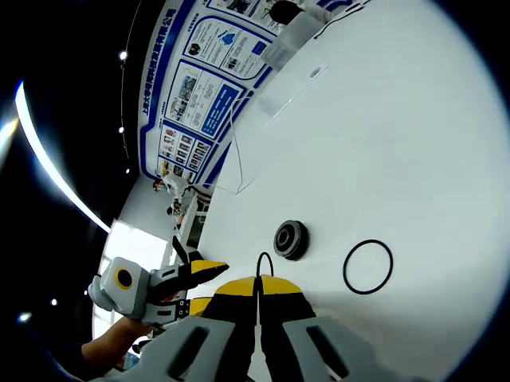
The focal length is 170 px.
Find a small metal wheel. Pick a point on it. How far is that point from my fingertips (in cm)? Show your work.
Where the fingertips would meet: pixel (263, 274), depth ≈ 12.5 cm
Small metal wheel: pixel (291, 242), depth ≈ 16.7 cm
Forward = object depth − fingertip depth = 16.7 − 12.5 = 4.2 cm
Right of the fingertips ≈ 3.0 cm
Down from the fingertips ≈ -1.5 cm
Total distance = √(forward² + right² + down²) = √(4.2² + 3.0² + (-1.5)²) = 5.4 cm
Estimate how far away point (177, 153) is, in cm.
321.0
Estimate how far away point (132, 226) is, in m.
3.39
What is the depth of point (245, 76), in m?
1.78
